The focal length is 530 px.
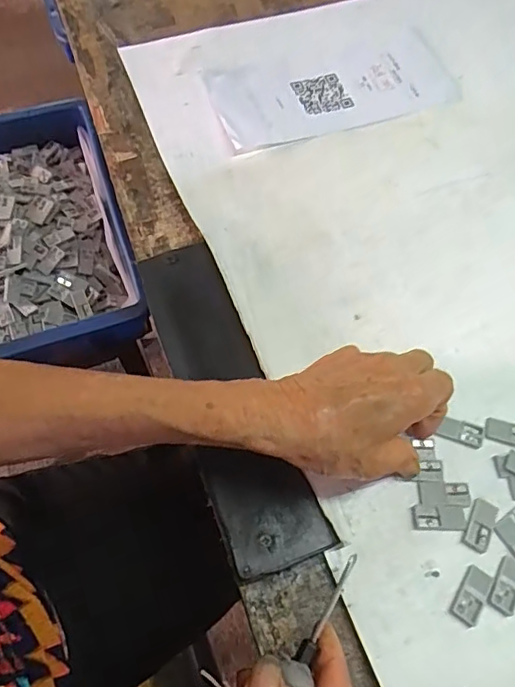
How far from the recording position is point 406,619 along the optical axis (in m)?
0.275

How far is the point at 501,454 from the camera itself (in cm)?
31.8

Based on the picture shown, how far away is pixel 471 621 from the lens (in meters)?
0.274

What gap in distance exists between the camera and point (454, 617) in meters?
0.275

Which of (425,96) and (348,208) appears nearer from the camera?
(348,208)

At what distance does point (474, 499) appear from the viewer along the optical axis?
1.000ft

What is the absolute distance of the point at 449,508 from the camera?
0.302 meters

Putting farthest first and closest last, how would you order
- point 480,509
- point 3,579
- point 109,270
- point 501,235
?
point 109,270, point 501,235, point 3,579, point 480,509

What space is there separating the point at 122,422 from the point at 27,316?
303 millimetres

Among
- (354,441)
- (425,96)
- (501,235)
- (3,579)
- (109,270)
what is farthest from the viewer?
(109,270)

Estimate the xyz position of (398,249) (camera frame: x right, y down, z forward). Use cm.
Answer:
(10.4, -6.9, 38.8)

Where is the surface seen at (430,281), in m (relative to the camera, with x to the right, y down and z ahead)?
(0.123, -0.044, 0.375)

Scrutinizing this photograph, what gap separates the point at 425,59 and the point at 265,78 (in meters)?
0.147

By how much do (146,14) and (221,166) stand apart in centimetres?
20.7

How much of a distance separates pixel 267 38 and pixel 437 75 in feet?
0.519

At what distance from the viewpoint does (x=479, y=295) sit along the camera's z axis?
0.369 m

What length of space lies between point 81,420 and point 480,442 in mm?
231

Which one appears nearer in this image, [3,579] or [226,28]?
[3,579]

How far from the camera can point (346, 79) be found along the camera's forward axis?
46.2 cm

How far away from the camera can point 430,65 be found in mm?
473

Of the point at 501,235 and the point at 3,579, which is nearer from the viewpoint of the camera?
the point at 3,579

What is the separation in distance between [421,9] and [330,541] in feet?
1.628

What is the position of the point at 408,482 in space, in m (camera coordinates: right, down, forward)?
(0.089, 0.081, 0.310)
